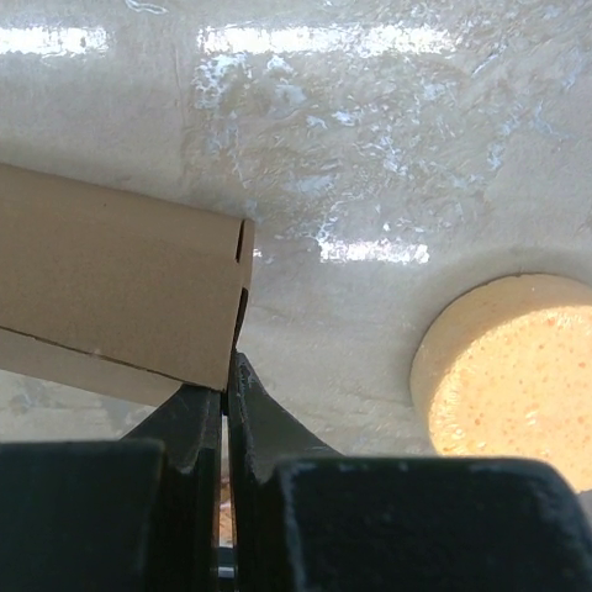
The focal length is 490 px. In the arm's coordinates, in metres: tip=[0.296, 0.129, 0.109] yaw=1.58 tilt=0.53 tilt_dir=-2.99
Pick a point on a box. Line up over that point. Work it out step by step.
Box: at (102, 290)
Going straight down, the gripper lands at: (243, 271)
Error right in the image ≈ -0.035 m
Error up in the image ≈ 0.023 m (measured parallel to the ground, though from here the point appears below the landing spot)
Image right, in the arm's axes = (cos(yaw), sin(yaw)) = (cos(1.58), sin(1.58)) = (-0.009, 1.000)
Image up, in the arm's axes = (-sin(yaw), cos(yaw)) = (-1.000, -0.009)
Move = error right × image right + error up × image up = -0.035 × (-0.009, 1.000) + 0.023 × (-1.000, -0.009) = (-0.023, -0.035) m
Goal = tip + move = (0.296, 0.129) + (-0.023, -0.035) = (0.273, 0.094) m
Distance to move = √((-0.023)² + (-0.035)²) = 0.042 m
Lined up already (within 0.02 m)? 0.042 ≥ 0.02, so no
